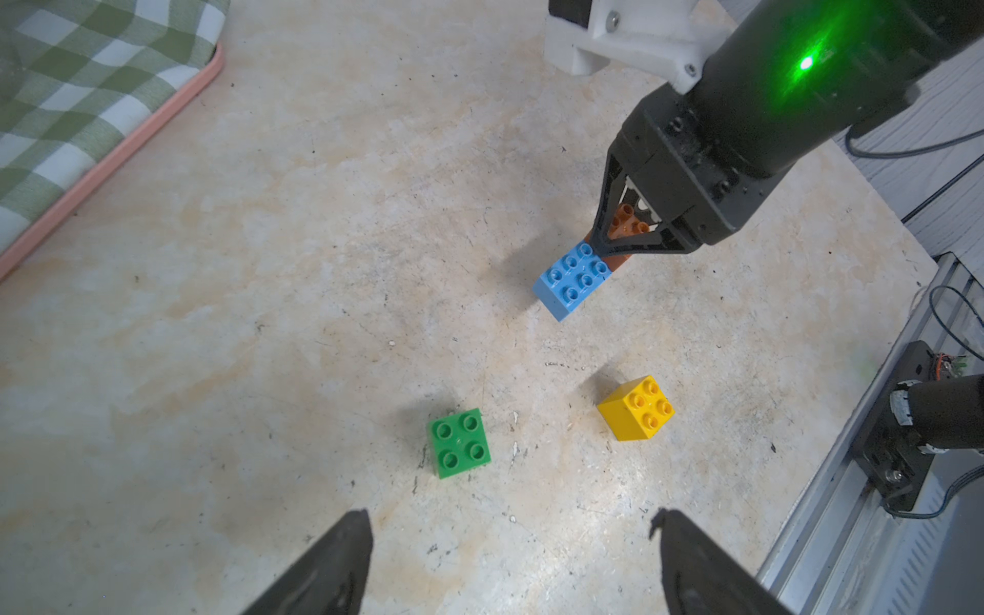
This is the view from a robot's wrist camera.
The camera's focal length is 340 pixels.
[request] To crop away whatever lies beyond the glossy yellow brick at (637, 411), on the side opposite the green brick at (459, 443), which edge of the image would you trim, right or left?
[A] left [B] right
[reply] B
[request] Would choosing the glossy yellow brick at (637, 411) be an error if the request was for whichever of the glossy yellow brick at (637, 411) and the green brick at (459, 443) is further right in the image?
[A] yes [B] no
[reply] B
